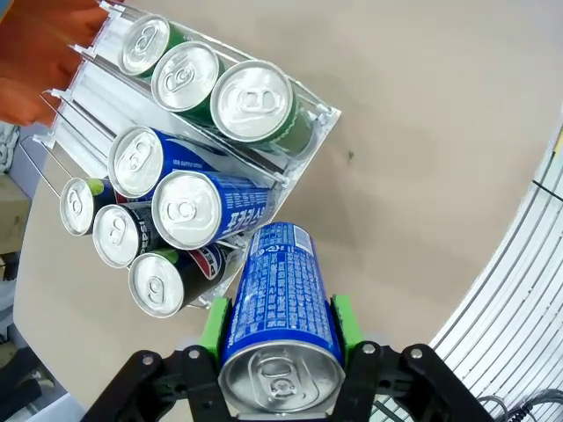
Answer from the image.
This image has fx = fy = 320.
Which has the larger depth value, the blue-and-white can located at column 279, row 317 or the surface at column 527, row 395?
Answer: The surface at column 527, row 395, by depth.
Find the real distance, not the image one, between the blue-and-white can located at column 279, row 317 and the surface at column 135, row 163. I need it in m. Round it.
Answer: It comes to 0.16 metres.
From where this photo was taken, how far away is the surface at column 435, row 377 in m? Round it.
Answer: Roughly 0.08 metres from the viewpoint.
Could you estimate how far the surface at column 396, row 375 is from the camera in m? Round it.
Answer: Close to 0.09 metres.
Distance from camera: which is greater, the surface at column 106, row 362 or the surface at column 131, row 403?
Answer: It would be the surface at column 106, row 362.
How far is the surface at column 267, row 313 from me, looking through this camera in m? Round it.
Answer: It's 0.12 metres away.
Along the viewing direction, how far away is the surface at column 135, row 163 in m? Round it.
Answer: Close to 0.20 metres.
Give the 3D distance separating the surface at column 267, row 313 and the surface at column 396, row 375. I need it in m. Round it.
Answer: roughly 0.05 metres
